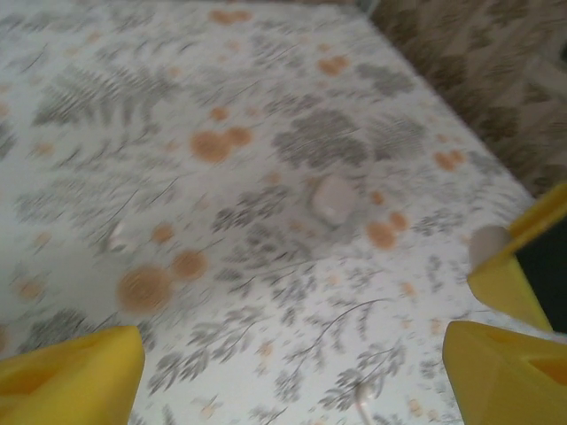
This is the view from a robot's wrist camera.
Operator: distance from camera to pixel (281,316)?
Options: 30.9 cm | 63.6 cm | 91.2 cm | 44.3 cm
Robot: 30.9 cm
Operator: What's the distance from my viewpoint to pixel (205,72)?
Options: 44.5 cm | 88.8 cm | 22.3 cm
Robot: 44.5 cm
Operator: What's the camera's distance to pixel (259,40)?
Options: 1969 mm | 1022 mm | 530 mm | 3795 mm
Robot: 530 mm
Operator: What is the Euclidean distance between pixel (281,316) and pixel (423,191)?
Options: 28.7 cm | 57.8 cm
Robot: 28.7 cm
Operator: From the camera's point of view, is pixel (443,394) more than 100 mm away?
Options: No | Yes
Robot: Yes
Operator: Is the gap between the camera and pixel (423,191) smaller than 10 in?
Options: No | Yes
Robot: No
